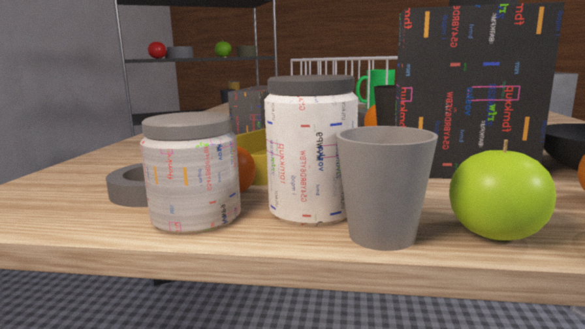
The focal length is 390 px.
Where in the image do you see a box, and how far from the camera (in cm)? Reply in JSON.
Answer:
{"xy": [477, 78], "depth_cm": 45.9}

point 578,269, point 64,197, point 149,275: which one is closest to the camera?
point 578,269

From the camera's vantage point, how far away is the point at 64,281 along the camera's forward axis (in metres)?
1.86

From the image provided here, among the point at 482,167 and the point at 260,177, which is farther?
the point at 260,177

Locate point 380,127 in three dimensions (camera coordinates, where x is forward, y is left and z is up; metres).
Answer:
(0.355, -0.080, 0.033)

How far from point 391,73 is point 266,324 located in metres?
1.04

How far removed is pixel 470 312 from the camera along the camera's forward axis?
1.56 metres

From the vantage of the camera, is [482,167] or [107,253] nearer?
[482,167]

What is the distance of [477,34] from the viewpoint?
0.45 metres

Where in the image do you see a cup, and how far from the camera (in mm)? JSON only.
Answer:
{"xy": [384, 183], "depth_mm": 294}

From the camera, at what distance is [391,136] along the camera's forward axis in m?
0.35

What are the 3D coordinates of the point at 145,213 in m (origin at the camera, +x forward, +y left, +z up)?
(0.409, 0.152, -0.050)

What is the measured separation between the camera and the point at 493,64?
45.3cm

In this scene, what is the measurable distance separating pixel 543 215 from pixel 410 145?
0.12m

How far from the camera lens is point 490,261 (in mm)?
297

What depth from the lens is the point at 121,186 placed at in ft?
1.39

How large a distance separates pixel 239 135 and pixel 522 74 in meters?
0.39

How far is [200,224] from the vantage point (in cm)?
34.9

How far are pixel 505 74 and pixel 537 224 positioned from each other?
0.729 ft

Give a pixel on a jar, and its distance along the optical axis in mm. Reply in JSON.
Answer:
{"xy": [307, 145], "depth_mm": 340}
